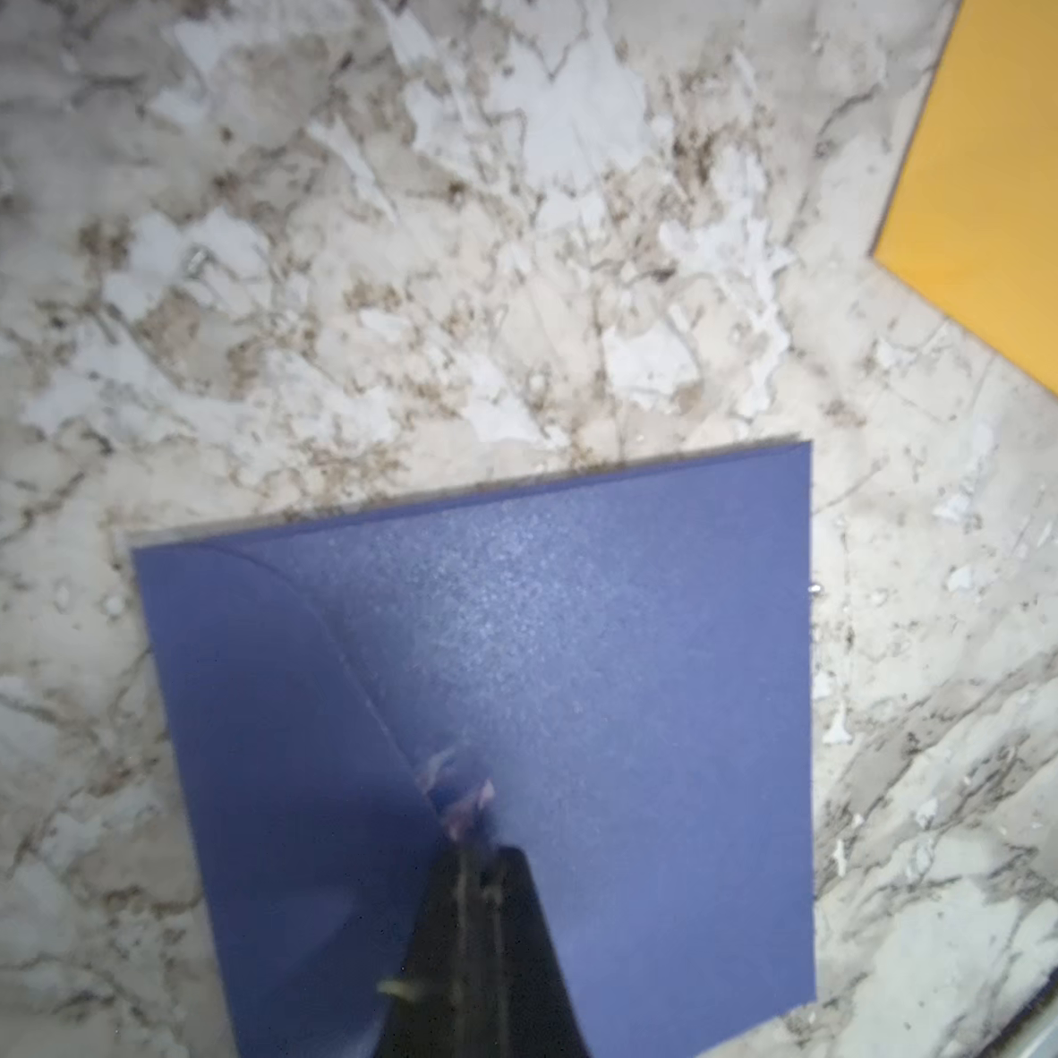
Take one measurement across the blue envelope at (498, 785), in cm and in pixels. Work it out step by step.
Actual size ≈ 10.5 cm
Edges: (192, 834), (810, 737)
Apparent size = √((810 - 192)² + (834 - 737)²) = 626 px
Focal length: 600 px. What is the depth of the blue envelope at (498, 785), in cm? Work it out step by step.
Distance from the camera = focal length · actual size / apparent size = 600 · 10.5 / 626 = 10.1 cm
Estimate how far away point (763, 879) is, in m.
0.113
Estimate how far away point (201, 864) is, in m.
0.082
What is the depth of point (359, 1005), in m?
0.092
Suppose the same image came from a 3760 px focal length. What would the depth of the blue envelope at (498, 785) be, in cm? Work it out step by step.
Distance from the camera = focal length · actual size / apparent size = 3760 · 10.5 / 626 = 63.1 cm
